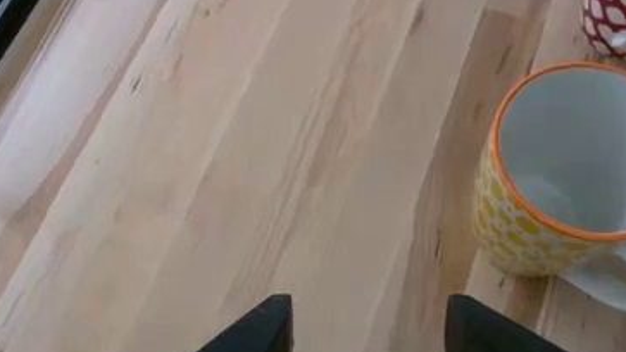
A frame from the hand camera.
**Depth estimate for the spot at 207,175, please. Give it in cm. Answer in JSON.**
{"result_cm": 36.7}

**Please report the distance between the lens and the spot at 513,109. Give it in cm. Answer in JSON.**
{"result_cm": 26.0}

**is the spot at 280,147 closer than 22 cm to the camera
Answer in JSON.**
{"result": false}

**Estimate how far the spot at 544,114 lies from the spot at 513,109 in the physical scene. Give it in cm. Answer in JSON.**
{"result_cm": 3.1}

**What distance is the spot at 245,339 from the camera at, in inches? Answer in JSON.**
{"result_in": 3.2}

